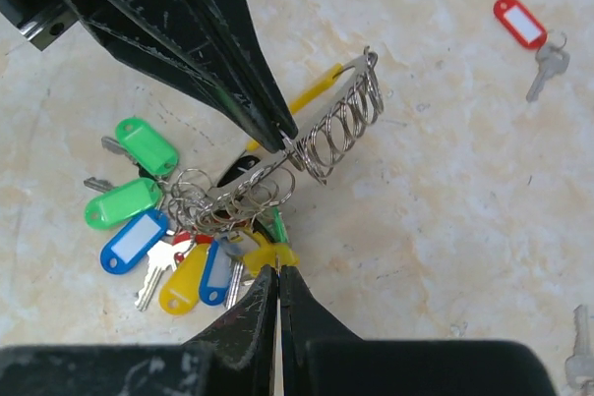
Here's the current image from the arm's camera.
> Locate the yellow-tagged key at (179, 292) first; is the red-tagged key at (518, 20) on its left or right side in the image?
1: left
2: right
2: right
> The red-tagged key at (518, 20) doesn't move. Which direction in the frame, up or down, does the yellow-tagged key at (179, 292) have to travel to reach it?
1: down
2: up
2: up
